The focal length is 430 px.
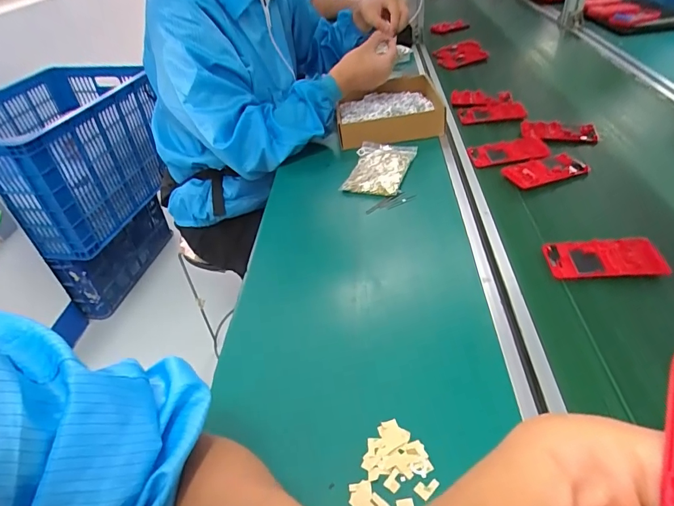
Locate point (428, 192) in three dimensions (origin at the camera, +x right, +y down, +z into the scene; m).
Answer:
(0.149, -0.099, 0.698)

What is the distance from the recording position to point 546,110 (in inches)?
50.15

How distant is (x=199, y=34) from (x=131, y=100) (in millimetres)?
926

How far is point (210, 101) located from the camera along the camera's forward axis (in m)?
0.744

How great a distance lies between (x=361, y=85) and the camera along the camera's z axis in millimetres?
893

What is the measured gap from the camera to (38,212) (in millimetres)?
1253

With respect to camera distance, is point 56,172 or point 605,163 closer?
point 605,163

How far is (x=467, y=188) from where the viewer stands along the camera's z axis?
650mm

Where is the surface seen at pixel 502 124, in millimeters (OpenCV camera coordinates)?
(326, -254, 846)

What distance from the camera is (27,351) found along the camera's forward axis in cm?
25.6

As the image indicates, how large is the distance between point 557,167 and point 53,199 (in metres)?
1.250

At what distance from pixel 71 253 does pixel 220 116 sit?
869mm

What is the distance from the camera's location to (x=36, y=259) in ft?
4.385

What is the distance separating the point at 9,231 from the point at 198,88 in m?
0.936

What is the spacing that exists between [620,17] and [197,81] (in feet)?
3.815

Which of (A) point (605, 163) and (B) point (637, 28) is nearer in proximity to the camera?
(A) point (605, 163)

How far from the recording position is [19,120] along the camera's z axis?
168.1 centimetres

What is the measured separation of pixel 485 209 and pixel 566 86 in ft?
2.829

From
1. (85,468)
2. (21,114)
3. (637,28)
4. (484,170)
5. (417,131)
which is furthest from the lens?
(21,114)

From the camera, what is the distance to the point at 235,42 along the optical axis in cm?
77.4

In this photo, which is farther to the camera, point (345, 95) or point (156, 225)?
point (156, 225)

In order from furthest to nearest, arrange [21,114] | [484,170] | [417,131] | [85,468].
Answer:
1. [21,114]
2. [417,131]
3. [484,170]
4. [85,468]

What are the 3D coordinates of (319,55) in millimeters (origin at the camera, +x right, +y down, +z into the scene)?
(-46, -521, 1130)
